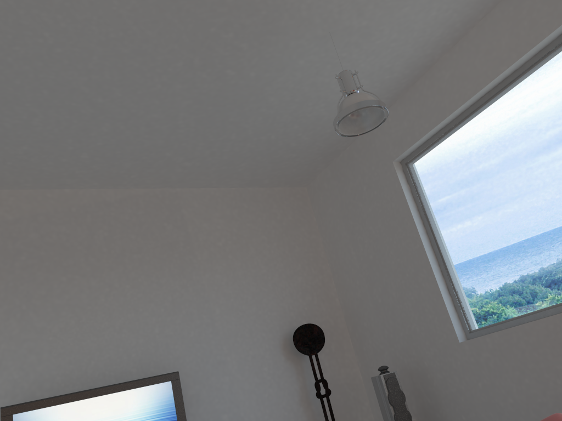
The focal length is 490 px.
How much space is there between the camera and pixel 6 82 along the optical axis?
10.8ft

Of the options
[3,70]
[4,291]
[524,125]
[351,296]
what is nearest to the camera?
[3,70]

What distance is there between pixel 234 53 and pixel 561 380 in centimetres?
331

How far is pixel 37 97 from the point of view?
11.4ft

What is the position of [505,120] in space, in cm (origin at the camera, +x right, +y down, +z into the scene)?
(180, -72, 390)

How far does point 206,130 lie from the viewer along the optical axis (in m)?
4.42

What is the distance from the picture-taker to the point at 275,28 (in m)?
3.44

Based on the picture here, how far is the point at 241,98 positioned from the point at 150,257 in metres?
1.88

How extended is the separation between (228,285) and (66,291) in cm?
156

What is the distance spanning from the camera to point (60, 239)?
454 cm

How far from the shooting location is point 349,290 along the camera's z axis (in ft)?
18.0

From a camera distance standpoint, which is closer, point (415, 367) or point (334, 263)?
point (415, 367)

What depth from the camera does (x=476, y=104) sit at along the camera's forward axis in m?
4.10

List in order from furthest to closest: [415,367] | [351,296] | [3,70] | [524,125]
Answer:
[351,296]
[415,367]
[524,125]
[3,70]

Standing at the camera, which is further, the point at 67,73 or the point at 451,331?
the point at 451,331

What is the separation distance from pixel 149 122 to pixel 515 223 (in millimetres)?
3091

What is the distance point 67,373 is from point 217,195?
236 cm

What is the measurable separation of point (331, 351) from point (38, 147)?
3.54 meters

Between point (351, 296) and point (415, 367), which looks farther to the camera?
point (351, 296)

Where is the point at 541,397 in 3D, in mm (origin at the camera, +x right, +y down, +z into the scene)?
(1915, 1374, 3579)

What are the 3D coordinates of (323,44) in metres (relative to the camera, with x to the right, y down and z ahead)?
(0.33, -1.27, 3.72)

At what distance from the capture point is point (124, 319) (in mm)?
4493

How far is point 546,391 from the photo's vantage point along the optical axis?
3.54m
